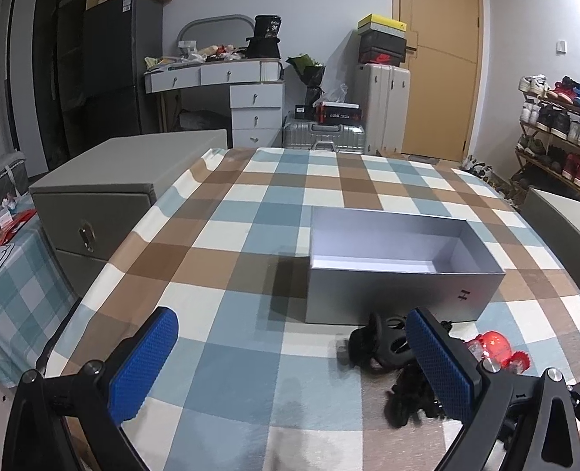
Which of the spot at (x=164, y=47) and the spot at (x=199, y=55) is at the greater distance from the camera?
spot at (x=164, y=47)
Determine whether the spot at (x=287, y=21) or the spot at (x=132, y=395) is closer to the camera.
spot at (x=132, y=395)
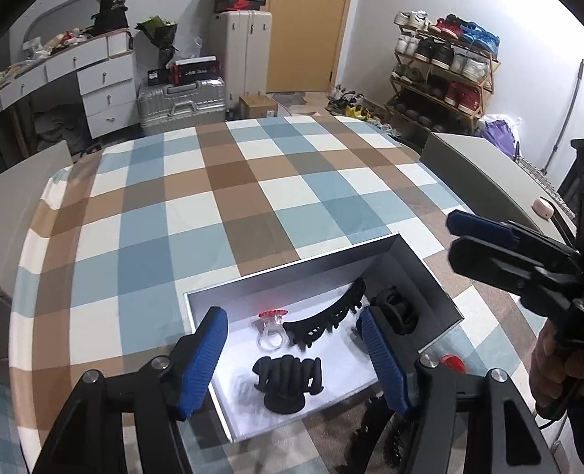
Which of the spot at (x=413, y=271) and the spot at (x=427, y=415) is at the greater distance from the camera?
spot at (x=413, y=271)
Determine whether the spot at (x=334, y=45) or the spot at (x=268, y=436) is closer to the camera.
spot at (x=268, y=436)
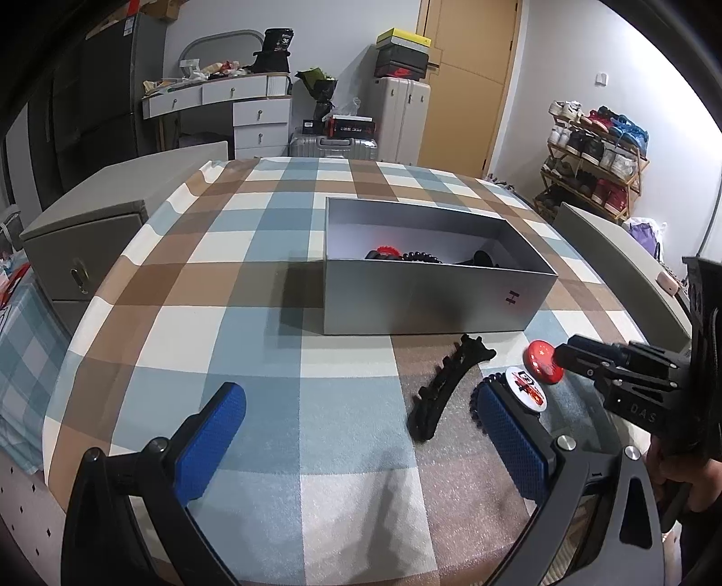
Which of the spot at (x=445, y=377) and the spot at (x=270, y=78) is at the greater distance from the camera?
spot at (x=270, y=78)
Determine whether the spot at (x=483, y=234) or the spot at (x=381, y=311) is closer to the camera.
spot at (x=381, y=311)
